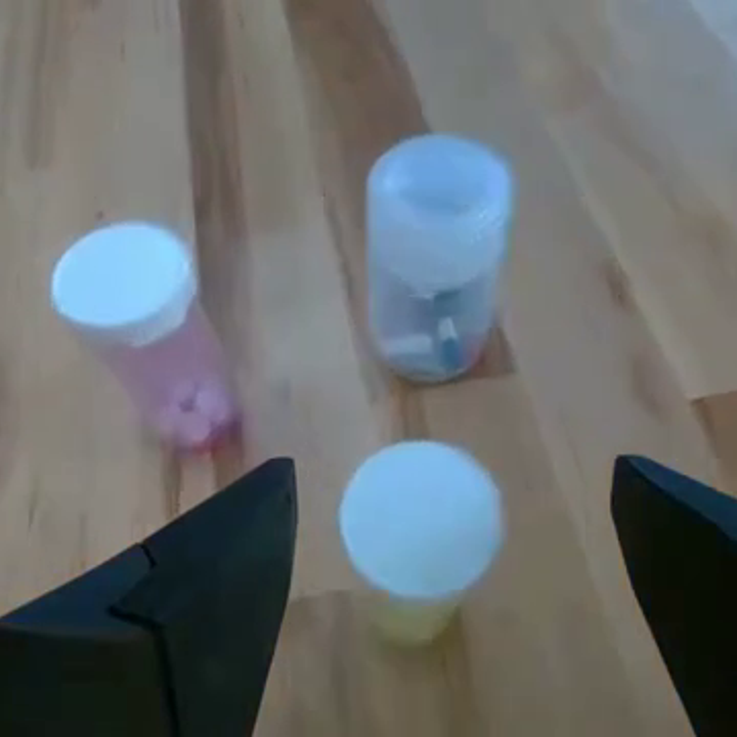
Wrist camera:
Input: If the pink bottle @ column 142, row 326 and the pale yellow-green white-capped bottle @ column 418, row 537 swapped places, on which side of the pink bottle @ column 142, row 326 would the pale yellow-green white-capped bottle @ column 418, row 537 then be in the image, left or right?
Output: Left.
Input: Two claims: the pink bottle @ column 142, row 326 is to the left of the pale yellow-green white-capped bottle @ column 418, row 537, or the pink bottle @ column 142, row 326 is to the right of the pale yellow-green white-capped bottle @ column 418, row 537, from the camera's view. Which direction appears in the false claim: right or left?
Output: Right.
